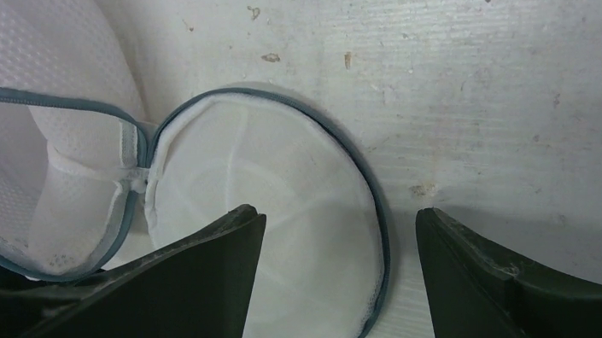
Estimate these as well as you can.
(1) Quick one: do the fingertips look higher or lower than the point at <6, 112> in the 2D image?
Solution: In the 2D image, the fingertips appear lower than the point at <6, 112>.
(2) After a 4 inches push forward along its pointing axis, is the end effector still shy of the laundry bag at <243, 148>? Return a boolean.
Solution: false
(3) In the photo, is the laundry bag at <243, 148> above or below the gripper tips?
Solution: In the photo, the laundry bag at <243, 148> is above the gripper tips.
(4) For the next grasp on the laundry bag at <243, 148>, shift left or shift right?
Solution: Pretty sure it's left.
